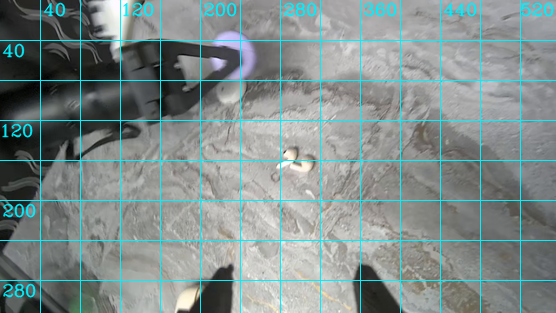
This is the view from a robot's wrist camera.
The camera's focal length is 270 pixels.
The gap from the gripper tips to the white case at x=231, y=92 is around 33.2 centimeters.
